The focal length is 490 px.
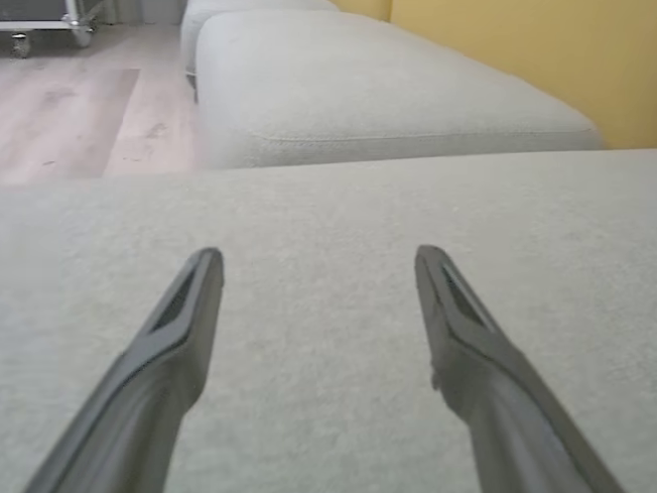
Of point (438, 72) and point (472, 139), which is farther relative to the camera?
point (438, 72)

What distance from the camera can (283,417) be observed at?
18.8 centimetres

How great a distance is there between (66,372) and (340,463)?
0.12 meters

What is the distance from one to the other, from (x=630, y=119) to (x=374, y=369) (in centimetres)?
71.5

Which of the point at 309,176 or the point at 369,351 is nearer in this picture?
the point at 369,351

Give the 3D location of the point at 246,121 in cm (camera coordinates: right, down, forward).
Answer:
(-10.6, -16.2, 62.7)

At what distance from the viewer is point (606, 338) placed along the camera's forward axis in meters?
0.23

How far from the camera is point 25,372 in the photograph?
0.648 ft

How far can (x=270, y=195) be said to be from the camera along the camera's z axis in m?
0.35

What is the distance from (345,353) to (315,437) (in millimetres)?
43

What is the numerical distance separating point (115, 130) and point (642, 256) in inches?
58.90

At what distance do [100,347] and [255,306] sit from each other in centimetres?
7.0

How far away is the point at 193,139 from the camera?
1448 mm

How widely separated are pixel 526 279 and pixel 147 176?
282 millimetres

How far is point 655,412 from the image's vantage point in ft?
0.67

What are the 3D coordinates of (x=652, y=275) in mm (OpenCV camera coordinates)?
(183, 16, 281)

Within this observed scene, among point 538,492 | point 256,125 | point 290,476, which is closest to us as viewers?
point 538,492

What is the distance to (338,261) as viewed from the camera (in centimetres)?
27.3

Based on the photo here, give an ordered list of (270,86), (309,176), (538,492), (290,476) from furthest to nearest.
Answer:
(270,86) > (309,176) > (290,476) > (538,492)

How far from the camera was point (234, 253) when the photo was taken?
276mm

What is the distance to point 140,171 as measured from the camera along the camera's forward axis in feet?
4.06

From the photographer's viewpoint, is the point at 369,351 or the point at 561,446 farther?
the point at 369,351

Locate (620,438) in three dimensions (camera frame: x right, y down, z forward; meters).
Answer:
(0.111, 0.073, 0.191)
